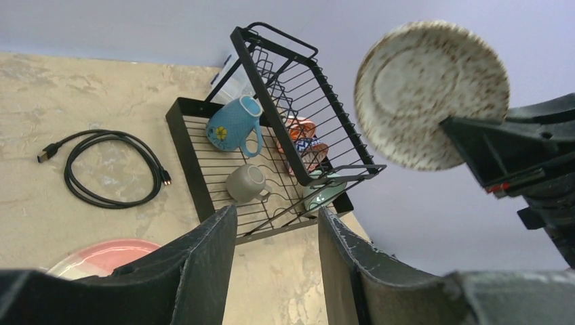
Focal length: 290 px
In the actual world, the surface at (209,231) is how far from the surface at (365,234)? Approximately 33.0 in.
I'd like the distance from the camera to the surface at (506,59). Approximately 25.8 in.
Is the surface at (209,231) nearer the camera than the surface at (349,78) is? Yes.
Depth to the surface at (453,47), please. Approximately 8.1 in.
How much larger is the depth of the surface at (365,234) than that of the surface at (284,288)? Approximately 12.9 in.
